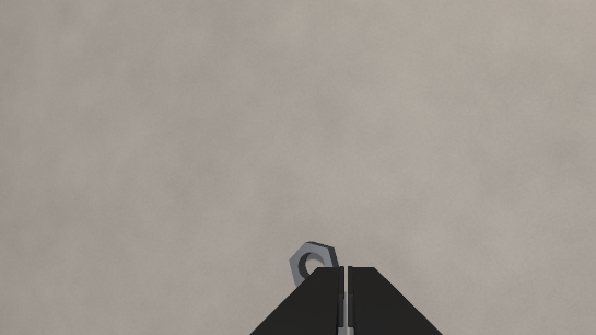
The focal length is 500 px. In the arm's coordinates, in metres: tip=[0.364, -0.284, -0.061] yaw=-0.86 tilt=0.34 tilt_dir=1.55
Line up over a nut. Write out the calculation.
Nut: pixel (303, 255)
Spot straight below the gripper: (365, 270)
Gap right in the picture ≈ -0.022 m
Gap up in the picture ≈ 0.006 m
Picture right, in the arm's axes = (cos(yaw), sin(yaw)) = (cos(-0.86), sin(-0.86)) = (0.652, -0.758)
Picture up, in the arm's axes = (-sin(yaw), cos(yaw)) = (0.758, 0.652)
Move = gap right · picture right + gap up · picture up = -0.022 · (0.652, -0.758) + 0.006 · (0.758, 0.652) = (-0.010, 0.021) m
New position = tip + move = (0.364, -0.284) + (-0.010, 0.021) = (0.354, -0.263) m
Distance to move = √((-0.010)² + 0.021²) = 0.023 m
Lined up before the move (within 0.02 m)? 0.023 ≥ 0.02, so no
